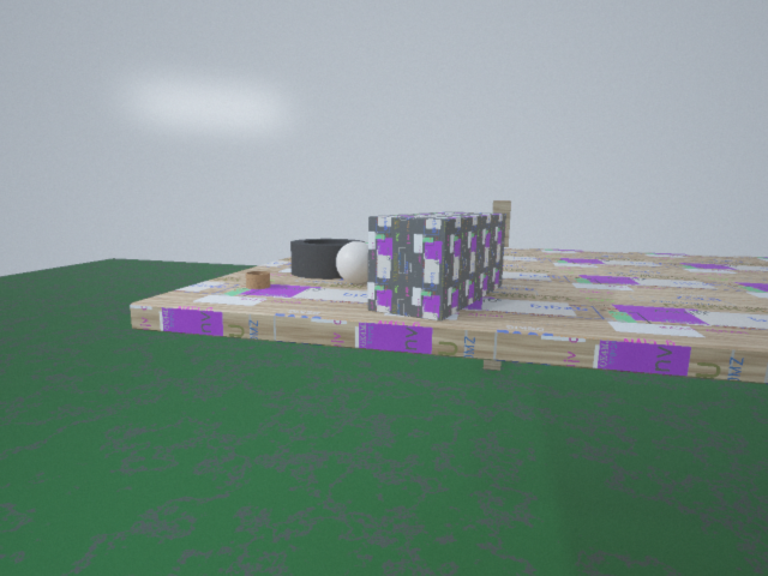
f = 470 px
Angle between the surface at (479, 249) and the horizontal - 90 deg
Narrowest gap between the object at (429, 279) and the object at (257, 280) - 16.8 cm
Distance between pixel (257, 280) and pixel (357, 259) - 12.8 cm
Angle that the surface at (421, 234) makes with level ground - 90 deg
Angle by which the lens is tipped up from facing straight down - 79 deg
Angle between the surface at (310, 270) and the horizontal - 90 deg
